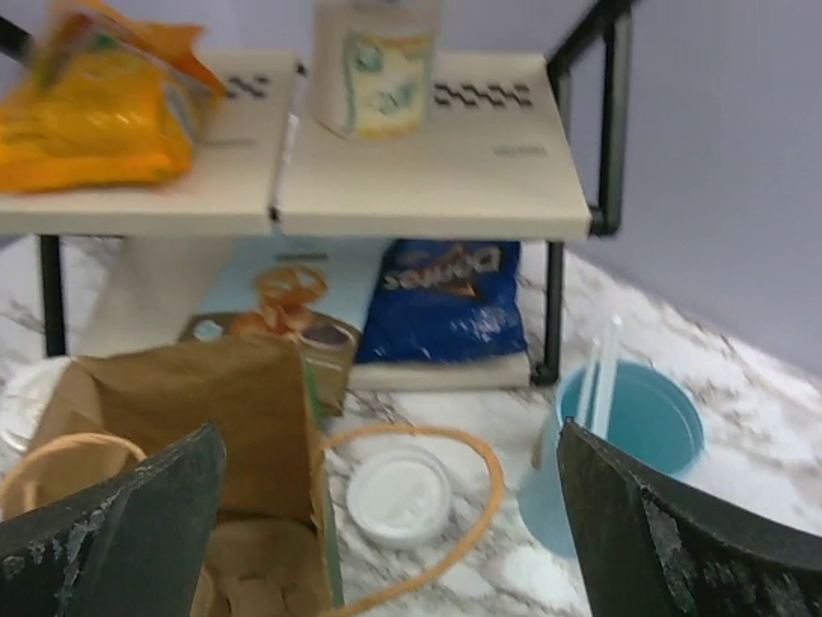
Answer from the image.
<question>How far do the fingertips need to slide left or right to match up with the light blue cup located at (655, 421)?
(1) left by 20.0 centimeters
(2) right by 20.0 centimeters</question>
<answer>2</answer>
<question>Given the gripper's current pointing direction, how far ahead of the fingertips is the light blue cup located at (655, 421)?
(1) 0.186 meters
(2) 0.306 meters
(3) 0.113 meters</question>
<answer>1</answer>
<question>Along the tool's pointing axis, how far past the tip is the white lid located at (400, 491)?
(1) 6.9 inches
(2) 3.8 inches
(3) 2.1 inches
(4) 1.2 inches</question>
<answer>1</answer>
